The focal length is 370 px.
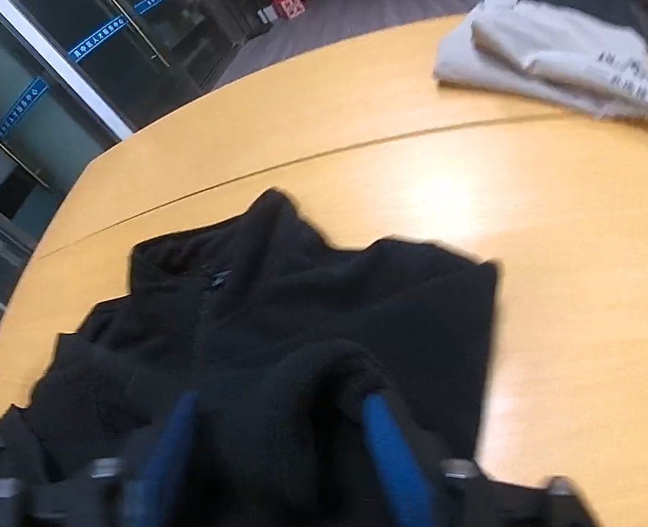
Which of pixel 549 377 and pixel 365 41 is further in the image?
pixel 365 41

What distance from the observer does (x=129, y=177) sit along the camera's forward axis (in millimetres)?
761

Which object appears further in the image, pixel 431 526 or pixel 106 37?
pixel 106 37

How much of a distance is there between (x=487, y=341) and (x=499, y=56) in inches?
16.54

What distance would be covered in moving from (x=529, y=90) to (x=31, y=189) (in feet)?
11.188

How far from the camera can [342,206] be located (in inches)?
16.22

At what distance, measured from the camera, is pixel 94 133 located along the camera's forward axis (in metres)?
2.155

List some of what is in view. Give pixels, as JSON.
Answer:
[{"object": "folded grey garment", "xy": [557, 50]}]

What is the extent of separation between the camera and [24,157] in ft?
7.201

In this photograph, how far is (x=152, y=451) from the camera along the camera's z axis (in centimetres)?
7.4

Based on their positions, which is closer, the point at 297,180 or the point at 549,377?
the point at 549,377

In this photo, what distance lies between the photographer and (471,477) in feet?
0.226

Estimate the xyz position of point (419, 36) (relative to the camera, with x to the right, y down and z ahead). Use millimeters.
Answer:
(205, -466, 623)

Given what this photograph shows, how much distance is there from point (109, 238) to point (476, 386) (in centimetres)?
67.2

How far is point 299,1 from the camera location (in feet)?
14.221

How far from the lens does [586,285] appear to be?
25.3 centimetres

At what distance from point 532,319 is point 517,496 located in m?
0.229

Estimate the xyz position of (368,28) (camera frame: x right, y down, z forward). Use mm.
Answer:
(483, -2269, 2972)
